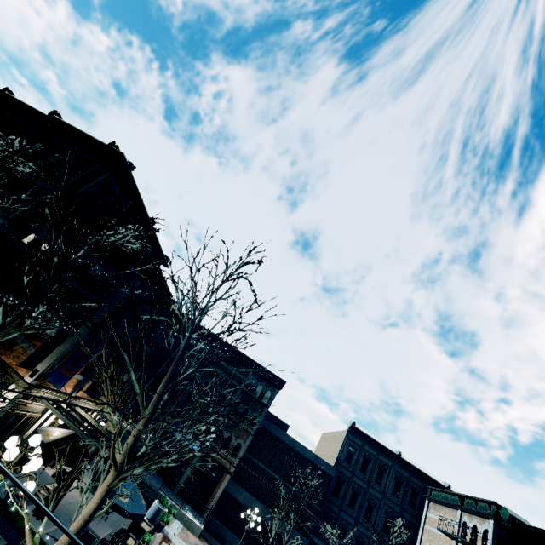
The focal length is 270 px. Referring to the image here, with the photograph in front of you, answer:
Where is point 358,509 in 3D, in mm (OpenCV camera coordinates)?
(7832, 21703, 24938)

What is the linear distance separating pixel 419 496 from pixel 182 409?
30.7m

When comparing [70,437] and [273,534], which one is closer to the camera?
[70,437]

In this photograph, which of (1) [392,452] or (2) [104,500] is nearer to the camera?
(2) [104,500]

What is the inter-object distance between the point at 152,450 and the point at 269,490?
2357 cm

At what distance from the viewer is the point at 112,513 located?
14.2 m

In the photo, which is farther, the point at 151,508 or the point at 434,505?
the point at 434,505

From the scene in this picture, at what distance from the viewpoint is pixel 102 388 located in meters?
12.9

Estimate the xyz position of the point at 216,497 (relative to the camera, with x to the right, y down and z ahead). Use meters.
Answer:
(-4.42, 17.84, 21.58)

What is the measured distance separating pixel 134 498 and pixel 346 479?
22.4 m

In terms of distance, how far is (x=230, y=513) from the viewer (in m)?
23.1

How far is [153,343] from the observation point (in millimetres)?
17391

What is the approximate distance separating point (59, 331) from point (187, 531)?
58.1ft

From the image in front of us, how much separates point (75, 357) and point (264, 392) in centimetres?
1882

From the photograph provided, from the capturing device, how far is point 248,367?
89.1ft

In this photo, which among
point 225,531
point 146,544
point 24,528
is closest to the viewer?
point 24,528

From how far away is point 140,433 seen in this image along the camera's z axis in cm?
621

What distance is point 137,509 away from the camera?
10742 mm

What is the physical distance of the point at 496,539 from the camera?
654 inches

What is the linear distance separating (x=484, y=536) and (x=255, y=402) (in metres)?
17.8

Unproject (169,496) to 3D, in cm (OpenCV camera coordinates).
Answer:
(-763, 1669, 2027)

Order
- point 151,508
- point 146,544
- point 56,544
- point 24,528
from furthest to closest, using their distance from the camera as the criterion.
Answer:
point 151,508 → point 146,544 → point 24,528 → point 56,544

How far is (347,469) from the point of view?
26.4 m
